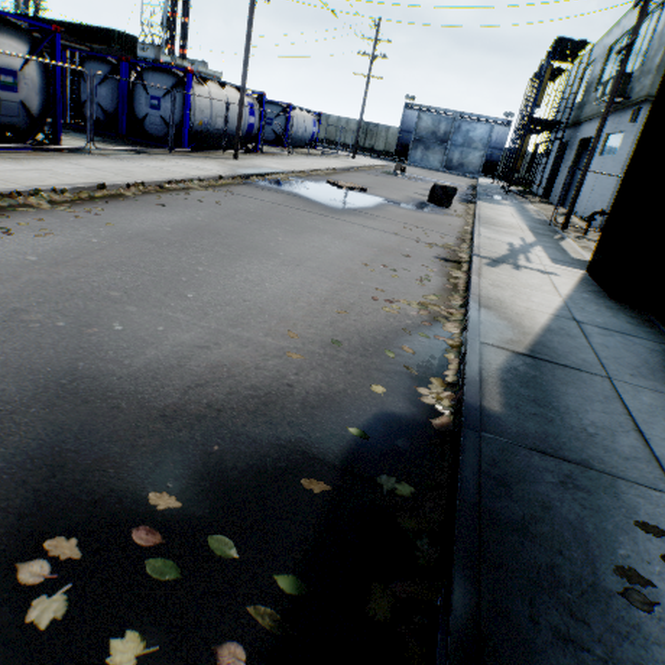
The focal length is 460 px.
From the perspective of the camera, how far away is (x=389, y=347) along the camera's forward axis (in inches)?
201

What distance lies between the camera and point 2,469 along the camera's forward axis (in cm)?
263

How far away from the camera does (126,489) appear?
2676 millimetres

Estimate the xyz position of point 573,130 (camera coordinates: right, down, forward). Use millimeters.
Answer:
(15431, -12982, 29053)

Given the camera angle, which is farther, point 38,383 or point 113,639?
point 38,383

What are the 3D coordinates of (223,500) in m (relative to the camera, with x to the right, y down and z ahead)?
(-0.63, 0.96, 2.74)

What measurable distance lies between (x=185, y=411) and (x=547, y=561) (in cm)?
245

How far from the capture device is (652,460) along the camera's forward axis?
3.64 metres

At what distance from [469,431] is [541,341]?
2.60 metres

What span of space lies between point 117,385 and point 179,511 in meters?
1.35

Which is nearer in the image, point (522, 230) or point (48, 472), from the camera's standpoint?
point (48, 472)

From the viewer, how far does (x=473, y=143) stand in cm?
4943

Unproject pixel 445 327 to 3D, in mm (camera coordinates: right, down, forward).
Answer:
(1446, -81, 5931)

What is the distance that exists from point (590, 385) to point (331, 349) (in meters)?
2.60

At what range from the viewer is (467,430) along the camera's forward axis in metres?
3.53

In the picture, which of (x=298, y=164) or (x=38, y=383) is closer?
(x=38, y=383)

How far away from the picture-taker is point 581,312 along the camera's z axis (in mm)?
7060

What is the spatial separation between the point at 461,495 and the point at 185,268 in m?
4.70

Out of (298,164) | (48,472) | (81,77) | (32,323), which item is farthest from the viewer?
(298,164)

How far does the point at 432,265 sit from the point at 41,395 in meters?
7.18

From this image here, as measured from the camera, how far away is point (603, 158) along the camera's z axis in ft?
66.4

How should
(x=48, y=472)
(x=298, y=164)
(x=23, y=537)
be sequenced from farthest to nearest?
(x=298, y=164) > (x=48, y=472) > (x=23, y=537)

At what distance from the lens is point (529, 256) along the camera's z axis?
418 inches
